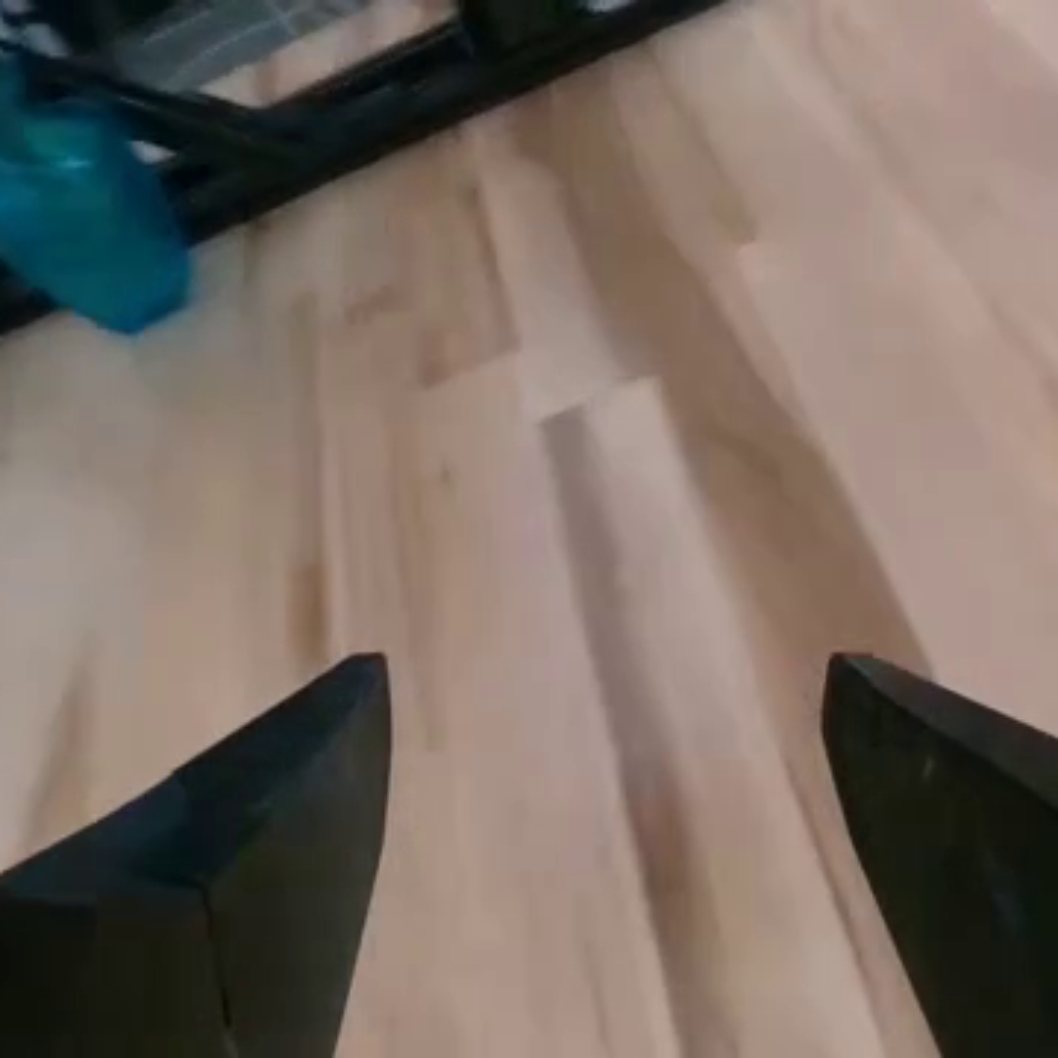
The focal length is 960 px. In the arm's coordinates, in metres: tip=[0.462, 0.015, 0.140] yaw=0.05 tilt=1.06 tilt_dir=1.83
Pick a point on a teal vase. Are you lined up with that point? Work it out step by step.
Teal vase: pixel (63, 204)
Going straight down, the gripper lands at: (810, 980)
Offset right in the image: about -0.263 m
Offset up in the image: about 0.326 m
Image right, in the arm's axes = (cos(yaw), sin(yaw)) = (cos(0.05), sin(0.05)) = (0.999, 0.050)
Image up, in the arm's axes = (-sin(yaw), cos(yaw)) = (-0.050, 0.999)
Move = offset right * image right + offset up * image up = -0.263 * (0.999, 0.050) + 0.326 * (-0.050, 0.999) = (-0.279, 0.313) m
Goal = tip + move = (0.462, 0.015) + (-0.279, 0.313) = (0.183, 0.328) m
Distance to move = sqrt((-0.279)^2 + 0.313^2) = 0.419 m
Lined up (within 0.02 m)? 0.419 >= 0.02, so no
